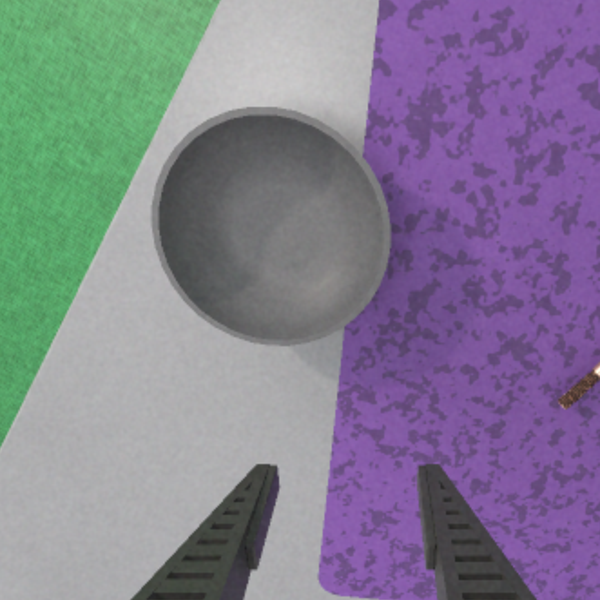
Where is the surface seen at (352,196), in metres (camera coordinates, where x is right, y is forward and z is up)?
(0.026, 0.231, 0.047)

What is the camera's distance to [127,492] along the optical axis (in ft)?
1.057

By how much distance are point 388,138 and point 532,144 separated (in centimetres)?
6.7

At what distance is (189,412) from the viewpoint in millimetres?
296

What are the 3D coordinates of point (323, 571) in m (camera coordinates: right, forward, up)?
(0.017, 0.323, -0.185)

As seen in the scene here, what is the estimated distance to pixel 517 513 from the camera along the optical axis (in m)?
0.287

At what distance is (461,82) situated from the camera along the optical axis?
219 millimetres

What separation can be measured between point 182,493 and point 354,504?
109mm

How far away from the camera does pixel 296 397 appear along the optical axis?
0.283m

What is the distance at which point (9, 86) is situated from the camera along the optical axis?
38.79 inches

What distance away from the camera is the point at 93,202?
103.1 centimetres

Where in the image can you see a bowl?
(270,225)

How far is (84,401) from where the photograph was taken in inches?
11.95
